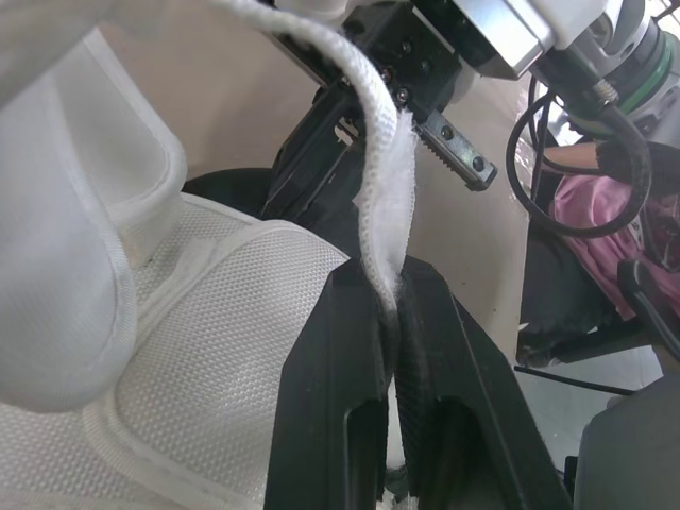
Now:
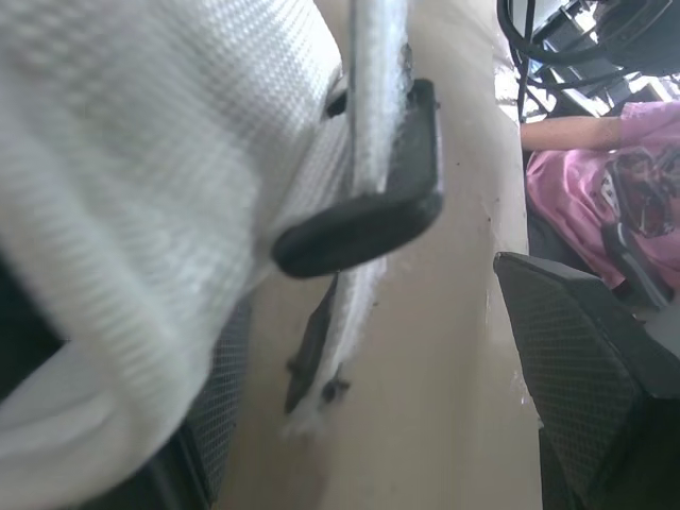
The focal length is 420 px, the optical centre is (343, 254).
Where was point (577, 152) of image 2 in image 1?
[608, 179]
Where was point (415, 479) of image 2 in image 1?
out of view
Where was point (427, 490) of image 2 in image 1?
out of view
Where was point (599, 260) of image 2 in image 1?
[616, 291]
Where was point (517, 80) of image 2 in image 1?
[535, 163]
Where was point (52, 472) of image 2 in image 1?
out of view
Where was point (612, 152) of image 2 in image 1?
hidden
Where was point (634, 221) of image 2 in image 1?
[656, 255]
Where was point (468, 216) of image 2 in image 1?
hidden
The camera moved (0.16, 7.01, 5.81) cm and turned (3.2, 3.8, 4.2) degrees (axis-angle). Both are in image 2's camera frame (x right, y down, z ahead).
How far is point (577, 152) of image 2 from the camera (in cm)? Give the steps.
In image 1: (608, 179)
Lens distortion: small
With the camera's turn undone = (608, 179) rotated by (-3.2, -3.8, -4.2) degrees = (563, 188)
Disparity in y = 188 − 152 = 36 px
Pixels from centre = 188 − 254 = -66 px
Depth = (focal length × move down − pixels from centre × move ahead) / disparity = (420 × 7.01 − (-66) × 5.81) / 36 = (2944.2 − (-383.46)) / 36 = 3327.66 / 36 = 92.4 cm
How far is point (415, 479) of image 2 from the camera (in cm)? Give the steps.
In image 1: out of view, so can't triangulate
Depth ≈ 11.1 cm
